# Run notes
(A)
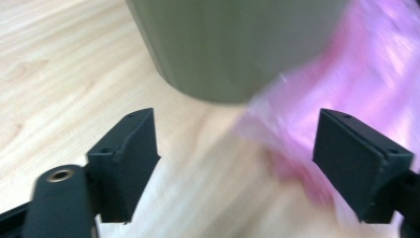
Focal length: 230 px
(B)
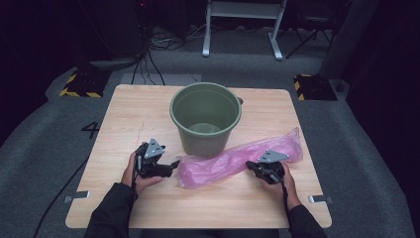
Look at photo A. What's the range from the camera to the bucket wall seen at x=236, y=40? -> 13.5 cm
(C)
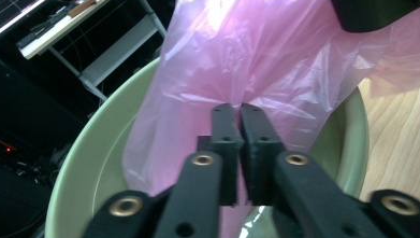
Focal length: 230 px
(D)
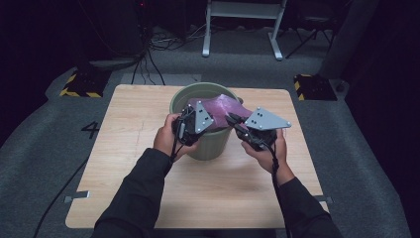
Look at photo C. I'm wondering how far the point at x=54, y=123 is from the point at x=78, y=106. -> 25.4 cm
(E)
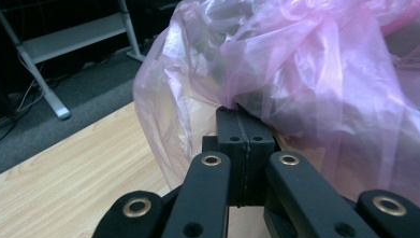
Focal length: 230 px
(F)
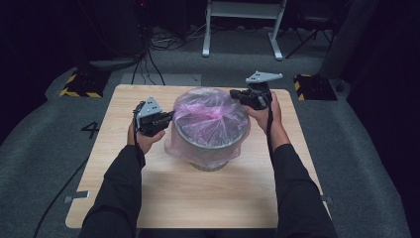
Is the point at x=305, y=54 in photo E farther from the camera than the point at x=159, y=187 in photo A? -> no
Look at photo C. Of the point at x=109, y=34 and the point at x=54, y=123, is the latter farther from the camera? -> no
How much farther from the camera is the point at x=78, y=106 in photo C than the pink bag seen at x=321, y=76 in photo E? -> 165.8 cm
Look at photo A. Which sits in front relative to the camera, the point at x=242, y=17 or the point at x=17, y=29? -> the point at x=242, y=17
